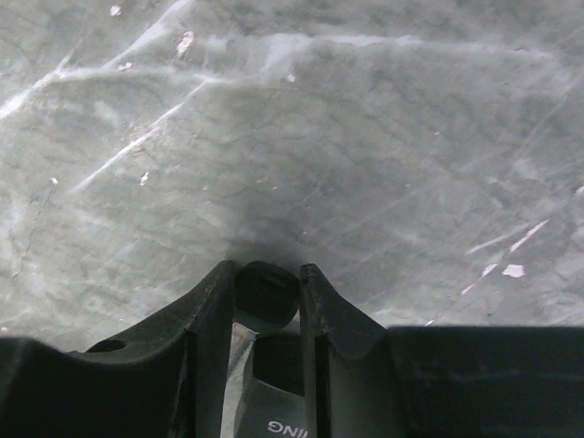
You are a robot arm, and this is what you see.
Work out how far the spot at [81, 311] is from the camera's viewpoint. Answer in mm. Close to 158 millimetres.
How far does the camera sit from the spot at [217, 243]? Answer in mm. Somewhere near 147 millimetres.
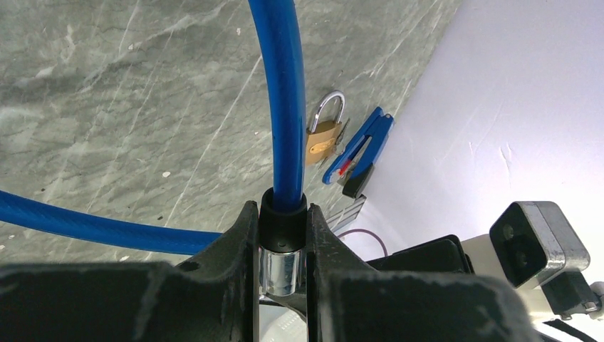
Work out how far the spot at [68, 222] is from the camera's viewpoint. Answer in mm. Close to 138 millimetres.
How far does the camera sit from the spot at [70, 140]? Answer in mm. Somewhere near 189 millimetres.
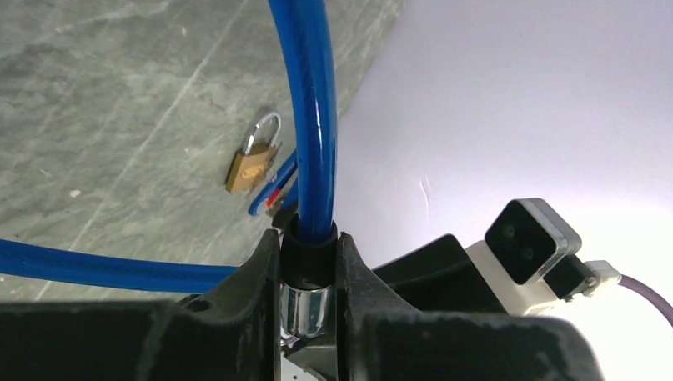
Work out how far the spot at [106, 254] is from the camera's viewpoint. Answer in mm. Close to 300 millimetres.
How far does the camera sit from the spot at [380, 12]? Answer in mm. Somewhere near 526 millimetres.
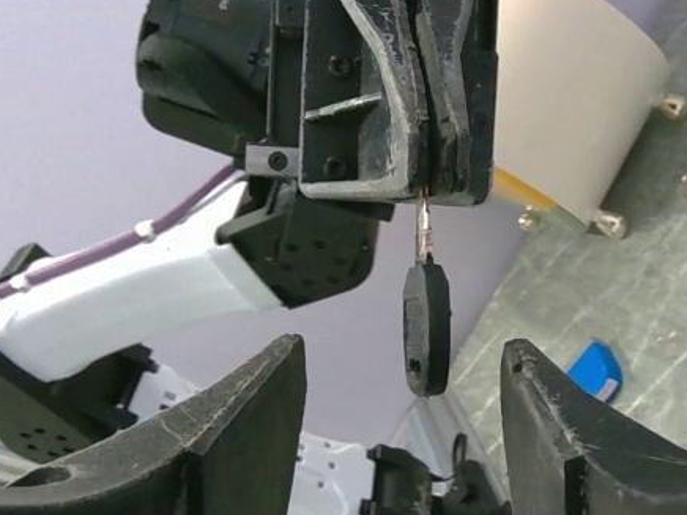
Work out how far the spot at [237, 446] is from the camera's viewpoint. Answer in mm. Close to 97 millimetres.
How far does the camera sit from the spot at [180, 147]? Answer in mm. Somewhere near 774 millimetres.
